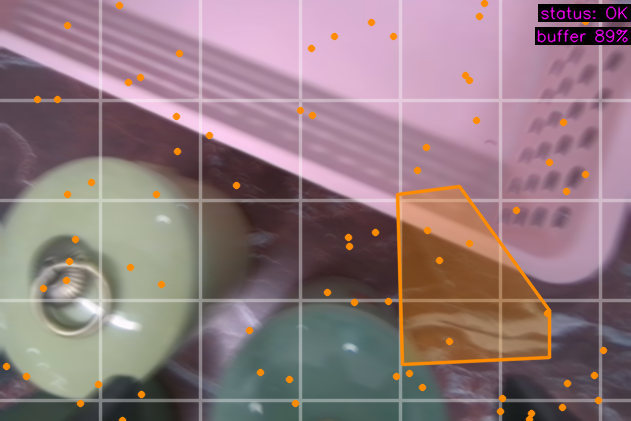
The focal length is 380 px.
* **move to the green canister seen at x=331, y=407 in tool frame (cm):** right: 0.4, down: 2.6, forward: 1.5
